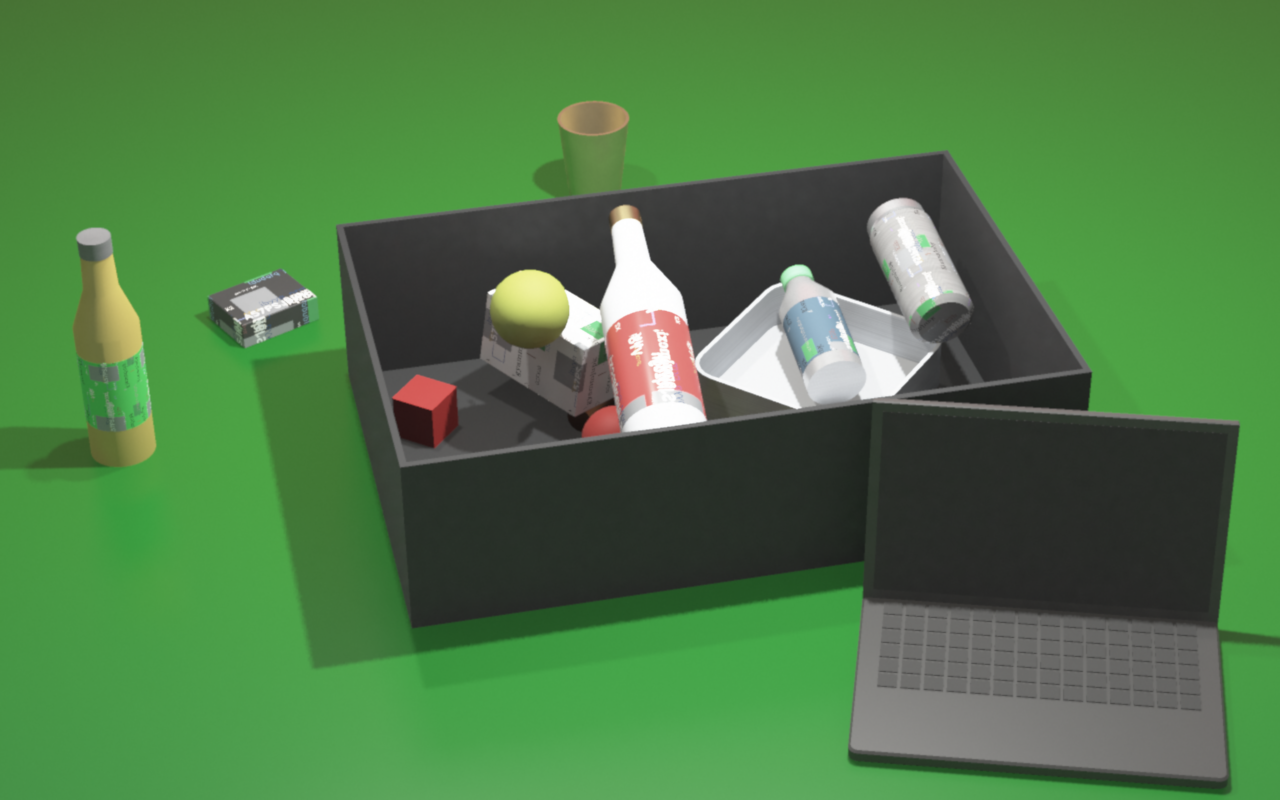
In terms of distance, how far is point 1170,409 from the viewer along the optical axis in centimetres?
261.8

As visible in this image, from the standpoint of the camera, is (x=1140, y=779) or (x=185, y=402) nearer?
(x=1140, y=779)

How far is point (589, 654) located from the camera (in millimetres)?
2327

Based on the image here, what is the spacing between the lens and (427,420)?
2.557 meters

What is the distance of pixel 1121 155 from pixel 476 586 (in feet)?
3.412

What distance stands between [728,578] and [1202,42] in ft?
3.847

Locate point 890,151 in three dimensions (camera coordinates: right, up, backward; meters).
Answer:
(0.276, 0.273, -3.035)

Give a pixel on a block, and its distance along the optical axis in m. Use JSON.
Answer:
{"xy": [426, 411], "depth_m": 2.551}

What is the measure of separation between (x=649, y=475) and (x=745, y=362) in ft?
1.094

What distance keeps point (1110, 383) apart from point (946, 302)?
0.746 feet

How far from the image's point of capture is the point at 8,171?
9.898 ft

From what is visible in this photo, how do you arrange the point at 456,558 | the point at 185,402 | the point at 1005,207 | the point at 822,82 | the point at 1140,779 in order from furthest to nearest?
the point at 822,82
the point at 1005,207
the point at 185,402
the point at 456,558
the point at 1140,779

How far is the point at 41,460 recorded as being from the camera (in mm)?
2567

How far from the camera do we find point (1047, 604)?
234.9 cm

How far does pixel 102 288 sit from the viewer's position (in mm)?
2465

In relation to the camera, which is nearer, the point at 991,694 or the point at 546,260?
the point at 991,694

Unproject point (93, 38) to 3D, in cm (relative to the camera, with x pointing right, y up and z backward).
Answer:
(-65.0, 43.0, -327.9)

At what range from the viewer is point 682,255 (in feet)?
8.800
